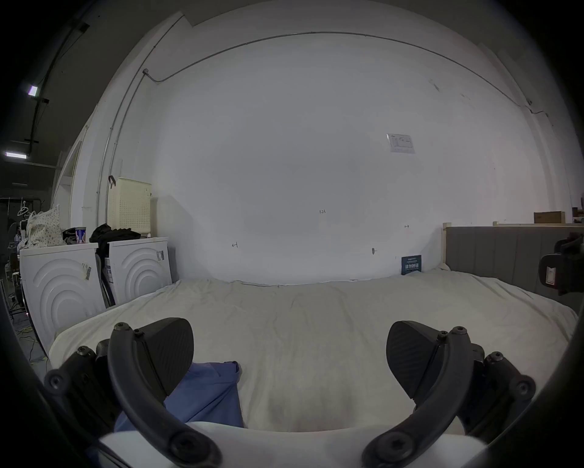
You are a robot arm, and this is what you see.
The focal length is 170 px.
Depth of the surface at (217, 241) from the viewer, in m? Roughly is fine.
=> 1.25 metres
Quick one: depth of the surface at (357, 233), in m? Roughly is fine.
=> 1.11 metres
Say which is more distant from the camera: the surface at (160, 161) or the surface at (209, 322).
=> The surface at (160, 161)
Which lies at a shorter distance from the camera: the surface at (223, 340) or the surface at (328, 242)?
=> The surface at (223, 340)
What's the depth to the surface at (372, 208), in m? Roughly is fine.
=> 1.09 metres
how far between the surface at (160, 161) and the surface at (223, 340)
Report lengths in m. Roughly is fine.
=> 1.81 metres
